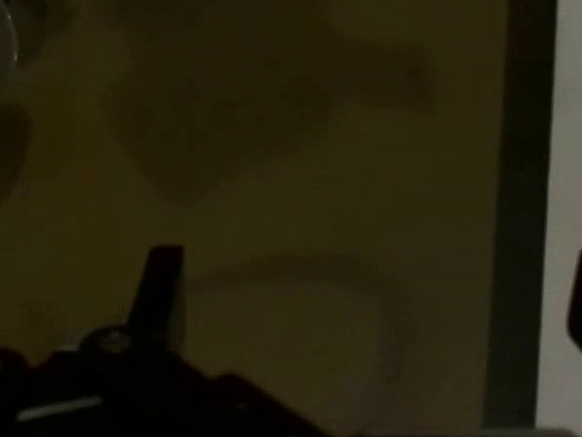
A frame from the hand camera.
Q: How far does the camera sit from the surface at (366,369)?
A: 39.7 centimetres or so.
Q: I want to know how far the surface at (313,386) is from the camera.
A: 41.6 centimetres, roughly.
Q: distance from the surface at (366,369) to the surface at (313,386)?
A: That's roughly 3.7 centimetres.
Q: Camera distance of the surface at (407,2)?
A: 40.5 centimetres or so.
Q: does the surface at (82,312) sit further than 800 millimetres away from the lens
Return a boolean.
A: false
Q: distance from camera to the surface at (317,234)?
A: 42.5 centimetres from the camera.
